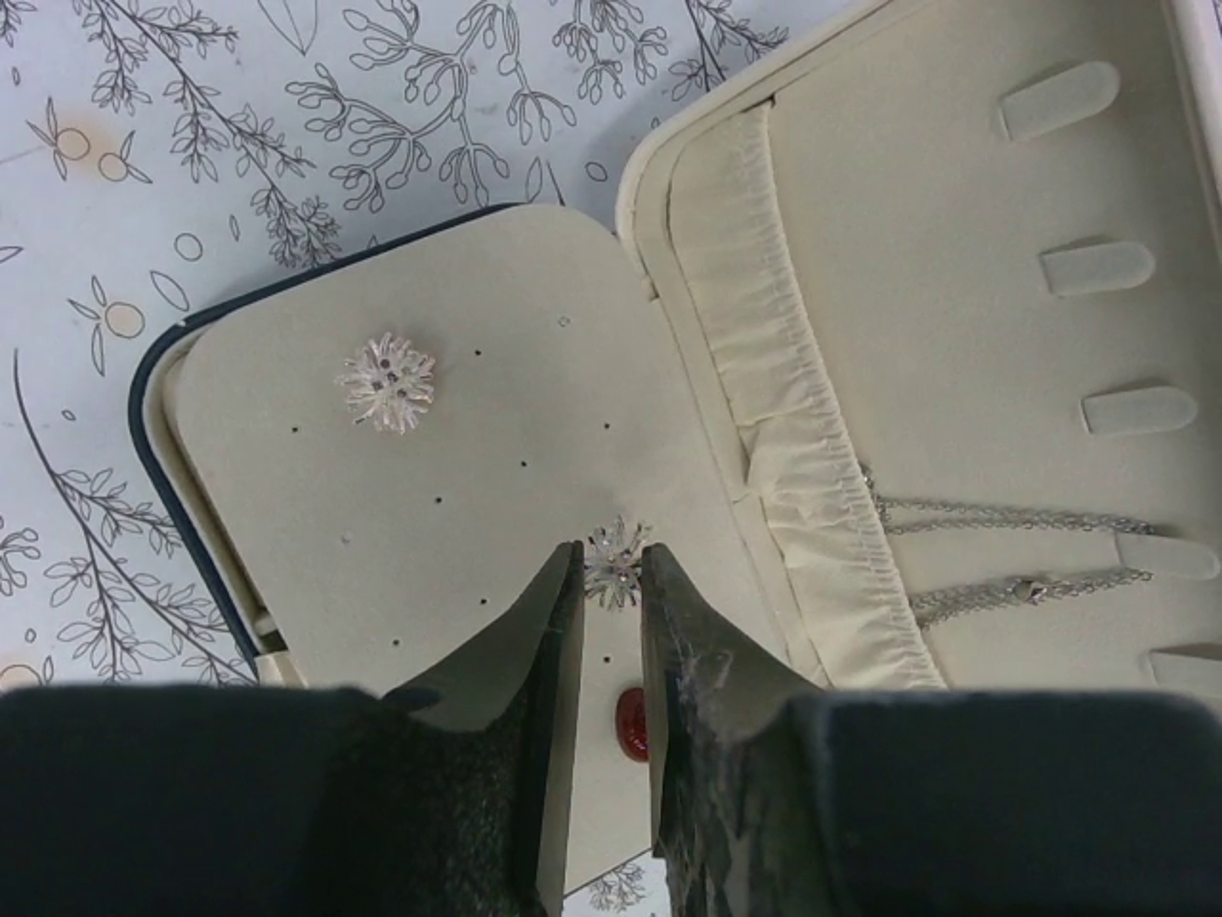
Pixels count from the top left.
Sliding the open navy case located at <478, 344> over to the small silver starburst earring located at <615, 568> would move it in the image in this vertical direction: down.
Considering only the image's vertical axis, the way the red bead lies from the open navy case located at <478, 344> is down.
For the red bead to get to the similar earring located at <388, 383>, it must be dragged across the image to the left.
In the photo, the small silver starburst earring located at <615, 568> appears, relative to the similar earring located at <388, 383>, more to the right.
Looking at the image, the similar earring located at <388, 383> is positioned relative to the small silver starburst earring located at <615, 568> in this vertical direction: up.
